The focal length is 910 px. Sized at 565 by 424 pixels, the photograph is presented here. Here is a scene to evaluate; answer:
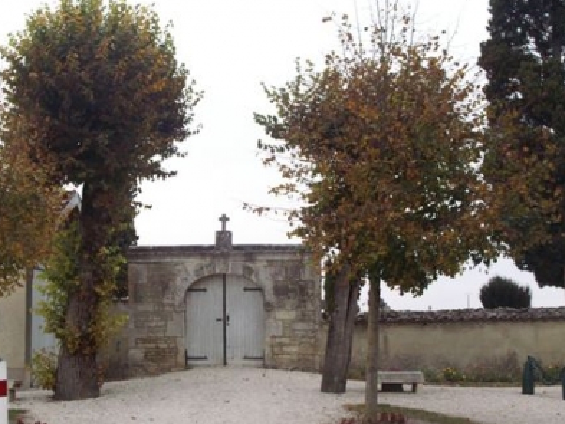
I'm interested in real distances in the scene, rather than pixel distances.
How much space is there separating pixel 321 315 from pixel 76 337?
6876 mm

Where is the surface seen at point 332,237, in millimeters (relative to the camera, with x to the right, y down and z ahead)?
(696, 361, 12848)

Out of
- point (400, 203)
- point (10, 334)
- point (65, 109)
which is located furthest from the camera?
point (10, 334)

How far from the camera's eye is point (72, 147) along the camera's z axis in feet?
53.2

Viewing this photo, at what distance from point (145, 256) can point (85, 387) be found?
216 inches

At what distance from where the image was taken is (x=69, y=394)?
1661 cm

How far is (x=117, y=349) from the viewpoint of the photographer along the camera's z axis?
70.5 ft

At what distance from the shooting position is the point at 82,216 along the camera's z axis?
17136 millimetres

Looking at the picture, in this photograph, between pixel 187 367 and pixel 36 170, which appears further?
pixel 187 367

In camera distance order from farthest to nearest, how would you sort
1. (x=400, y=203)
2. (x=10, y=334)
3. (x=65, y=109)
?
1. (x=10, y=334)
2. (x=65, y=109)
3. (x=400, y=203)

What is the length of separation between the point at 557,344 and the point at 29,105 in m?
13.7

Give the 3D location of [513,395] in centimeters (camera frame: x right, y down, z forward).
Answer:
(441, 352, 1789)

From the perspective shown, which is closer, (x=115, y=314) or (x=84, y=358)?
(x=84, y=358)

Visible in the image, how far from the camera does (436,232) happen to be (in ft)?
42.3

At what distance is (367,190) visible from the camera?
12586mm

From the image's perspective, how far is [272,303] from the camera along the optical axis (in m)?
21.6

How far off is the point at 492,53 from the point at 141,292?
11.8 metres

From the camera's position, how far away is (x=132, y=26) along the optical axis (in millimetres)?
16623

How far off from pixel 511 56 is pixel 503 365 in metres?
8.87

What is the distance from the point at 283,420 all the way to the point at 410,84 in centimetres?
552

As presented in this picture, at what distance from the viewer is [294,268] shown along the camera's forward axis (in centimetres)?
2172

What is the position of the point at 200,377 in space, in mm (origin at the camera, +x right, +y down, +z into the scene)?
(-1731, 3491, 19234)
